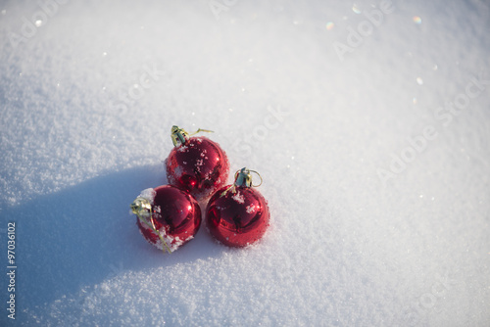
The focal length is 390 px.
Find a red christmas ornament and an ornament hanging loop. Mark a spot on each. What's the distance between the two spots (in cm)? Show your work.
Red christmas ornament: pixel (237, 212), depth ≈ 30.0 cm
Ornament hanging loop: pixel (147, 215), depth ≈ 28.9 cm
Offset in the image plane ≈ 6.7 cm
Depth offset = 30.0 - 28.9 = 1.1 cm
Distance = √(offset in the image plane² + depth offset²) = √(6.7² + 1.1²) = 6.8 cm
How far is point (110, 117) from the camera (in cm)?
37.9
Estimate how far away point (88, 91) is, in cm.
39.0
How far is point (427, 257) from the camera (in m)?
0.345
